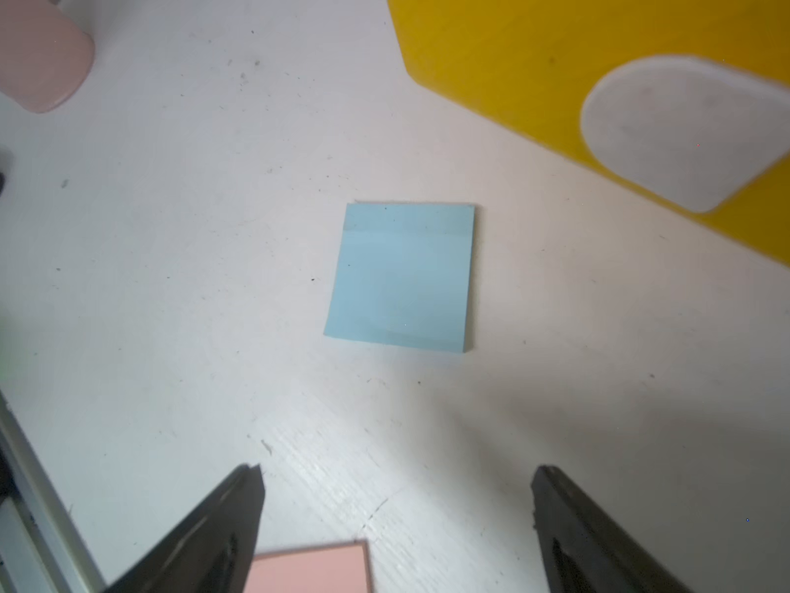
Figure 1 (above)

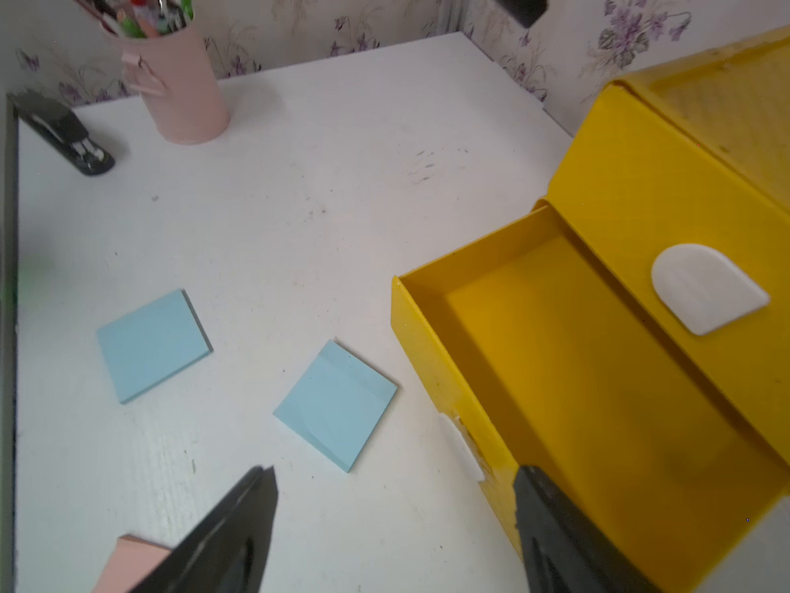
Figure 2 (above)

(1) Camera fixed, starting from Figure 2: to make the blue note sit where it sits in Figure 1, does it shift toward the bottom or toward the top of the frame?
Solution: toward the top
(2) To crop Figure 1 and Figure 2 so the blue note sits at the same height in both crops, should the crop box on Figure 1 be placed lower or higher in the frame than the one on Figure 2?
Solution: higher
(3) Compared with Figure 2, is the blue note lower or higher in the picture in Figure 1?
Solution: higher
